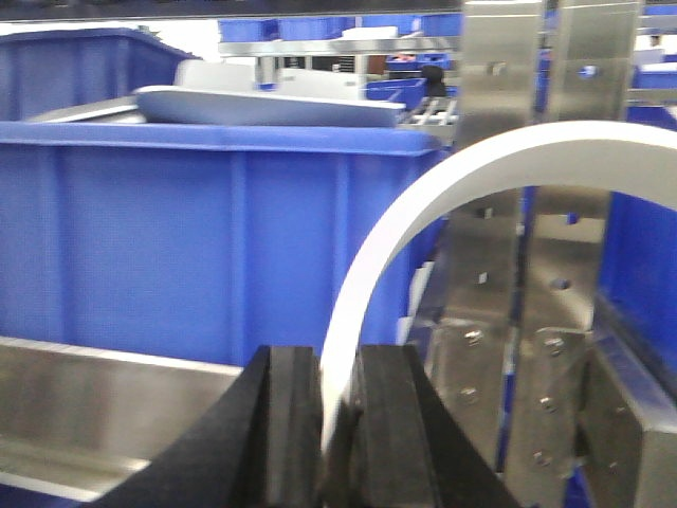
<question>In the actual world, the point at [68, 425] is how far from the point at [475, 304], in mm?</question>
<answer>300 millimeters</answer>
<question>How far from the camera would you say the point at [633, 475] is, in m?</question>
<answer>0.312 meters</answer>
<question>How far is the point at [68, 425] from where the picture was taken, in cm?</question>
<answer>36.9 centimeters</answer>
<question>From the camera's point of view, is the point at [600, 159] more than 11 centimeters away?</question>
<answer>yes</answer>
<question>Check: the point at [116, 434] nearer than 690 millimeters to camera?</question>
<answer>yes</answer>
